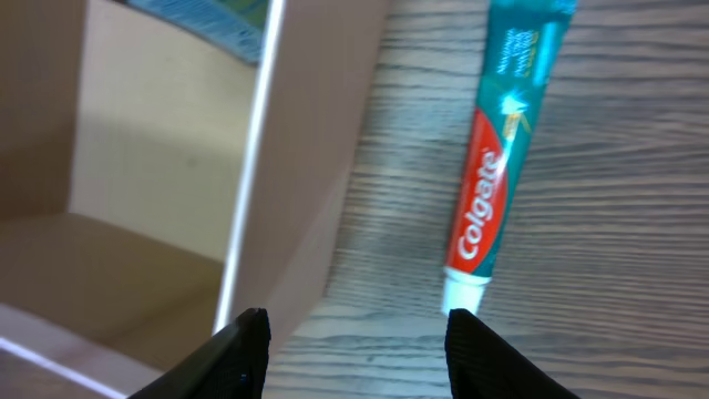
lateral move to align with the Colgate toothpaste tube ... right 2.9 in
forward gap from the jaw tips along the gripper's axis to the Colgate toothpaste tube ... 3.8 in
